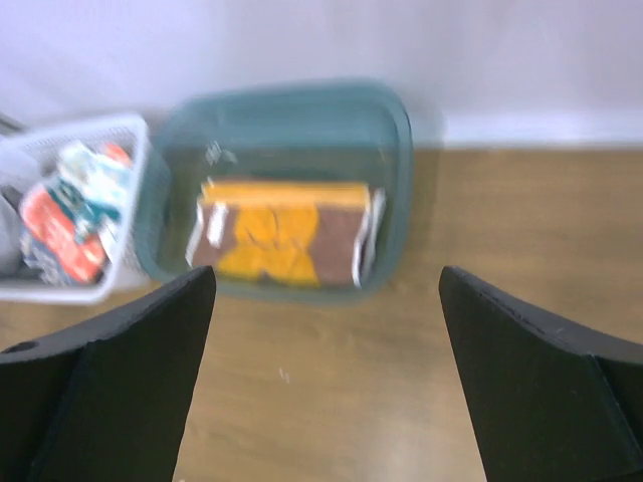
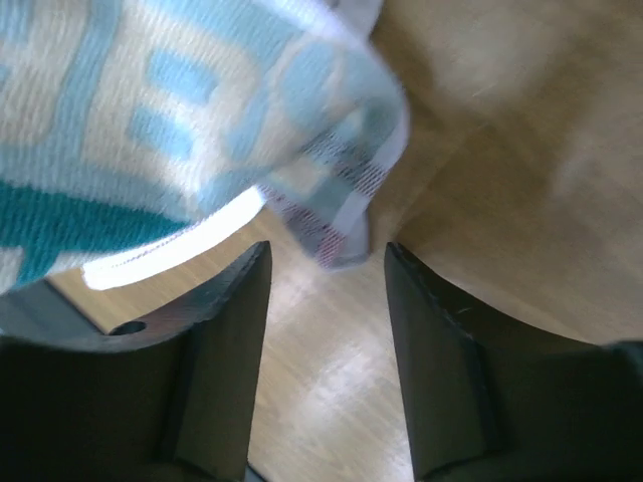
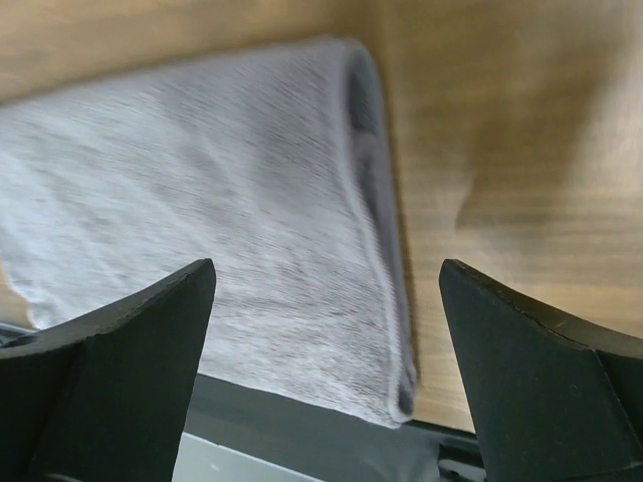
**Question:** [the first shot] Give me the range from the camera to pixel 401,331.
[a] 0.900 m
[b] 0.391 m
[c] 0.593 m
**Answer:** [b] 0.391 m

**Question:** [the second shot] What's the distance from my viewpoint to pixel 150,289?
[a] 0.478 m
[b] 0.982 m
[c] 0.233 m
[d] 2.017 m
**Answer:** [c] 0.233 m

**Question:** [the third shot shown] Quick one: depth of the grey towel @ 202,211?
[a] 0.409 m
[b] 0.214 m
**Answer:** [b] 0.214 m

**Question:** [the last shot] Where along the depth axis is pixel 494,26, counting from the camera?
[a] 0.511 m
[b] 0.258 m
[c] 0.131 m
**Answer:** [c] 0.131 m

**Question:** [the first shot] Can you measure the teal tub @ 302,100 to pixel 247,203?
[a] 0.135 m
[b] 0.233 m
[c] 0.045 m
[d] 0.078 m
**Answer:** [a] 0.135 m

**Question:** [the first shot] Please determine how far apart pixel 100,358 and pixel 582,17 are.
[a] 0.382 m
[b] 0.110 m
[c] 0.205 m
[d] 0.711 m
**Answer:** [a] 0.382 m

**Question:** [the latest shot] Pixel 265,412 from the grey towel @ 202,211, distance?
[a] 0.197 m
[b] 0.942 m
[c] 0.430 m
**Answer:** [a] 0.197 m

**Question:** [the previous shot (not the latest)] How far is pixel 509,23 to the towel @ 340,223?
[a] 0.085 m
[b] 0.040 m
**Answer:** [a] 0.085 m

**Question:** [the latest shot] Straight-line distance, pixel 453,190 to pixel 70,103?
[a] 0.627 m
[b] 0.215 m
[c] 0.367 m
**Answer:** [b] 0.215 m

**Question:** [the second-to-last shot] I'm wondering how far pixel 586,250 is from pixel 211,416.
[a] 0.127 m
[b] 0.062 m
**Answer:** [a] 0.127 m

